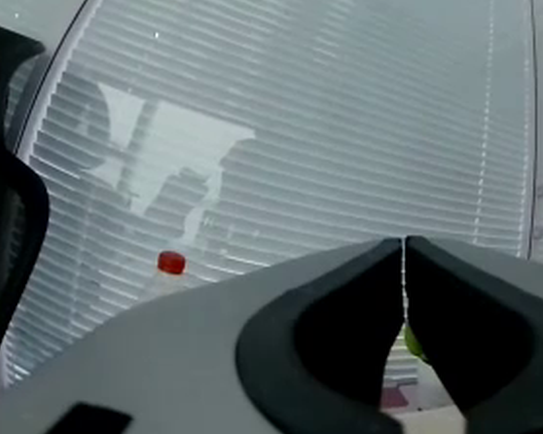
Input: What's the camera's distance to the spot at pixel (440, 137)? A rough figure will do.
Output: 548 millimetres.
Input: Find the distance between the spot at pixel (331, 37) and the camera. A rough figure will do.
Output: 525 millimetres.
Input: How far apart are the spot at pixel (275, 49) and the spot at pixel (255, 195) in real space, point to point? A rough figure will do.
Output: 280 millimetres.
Input: Estimate the camera's range to the spot at pixel (308, 137). A rough figure will do.
Output: 547 millimetres.
Input: Along the viewing direction, how far away is the spot at pixel (300, 156)? A rough figure will do.
Output: 550 millimetres.
Input: Please estimate how far the spot at pixel (440, 137) lies from the spot at pixel (407, 222). A rough figure will do.
Output: 204 millimetres.
